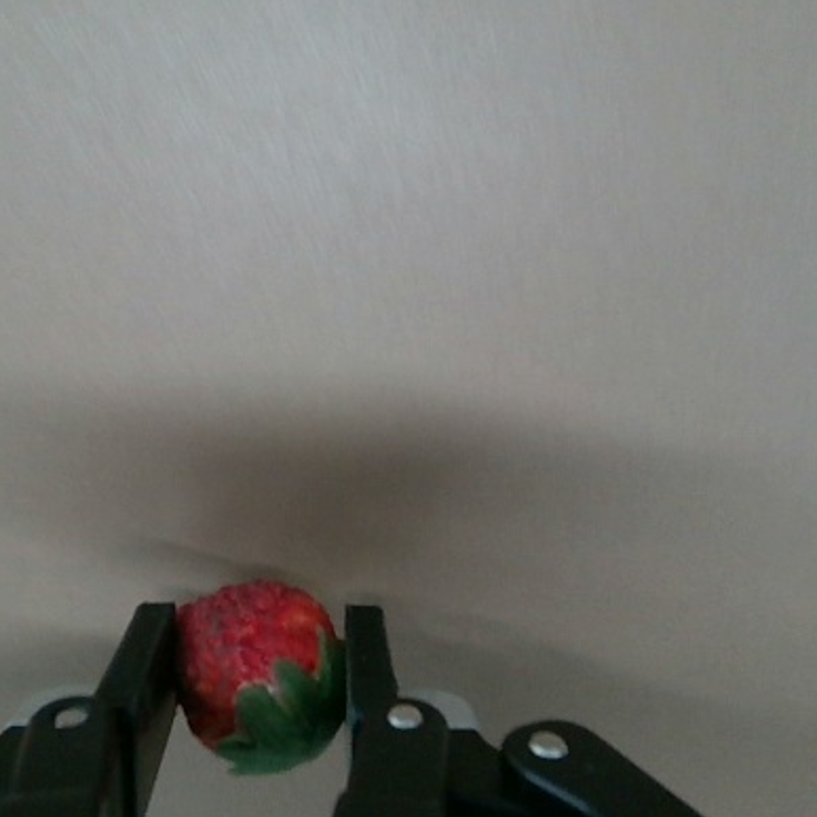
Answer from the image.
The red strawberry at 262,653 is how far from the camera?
13.6 centimetres
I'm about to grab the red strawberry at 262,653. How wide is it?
2.8 centimetres
